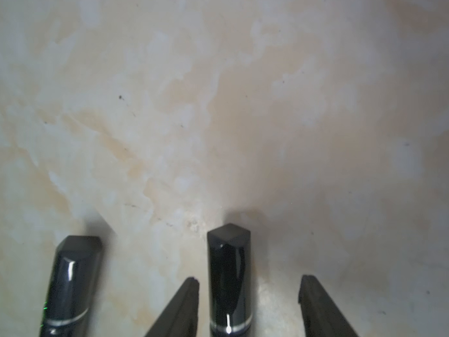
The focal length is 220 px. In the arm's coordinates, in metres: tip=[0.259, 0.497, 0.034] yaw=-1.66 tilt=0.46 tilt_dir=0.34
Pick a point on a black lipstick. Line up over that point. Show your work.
Black lipstick: pixel (229, 279)
Going straight down, the gripper lands at: (251, 278)
Gap right in the image ≈ -0.008 m
Gap up in the image ≈ 0.001 m
Image right, in the arm's axes = (cos(yaw), sin(yaw)) = (cos(-1.66), sin(-1.66)) = (-0.089, -0.996)
Image up, in the arm's axes = (-sin(yaw), cos(yaw)) = (0.996, -0.089)
Move = gap right * image right + gap up * image up = -0.008 * (-0.089, -0.996) + 0.001 * (0.996, -0.089) = (0.002, 0.008) m
Goal = tip + move = (0.259, 0.497) + (0.002, 0.008) = (0.261, 0.505) m
Length of the move = sqrt(0.002^2 + 0.008^2) = 0.008 m
Lined up already (within 0.02 m)? 0.008 < 0.02, so yes
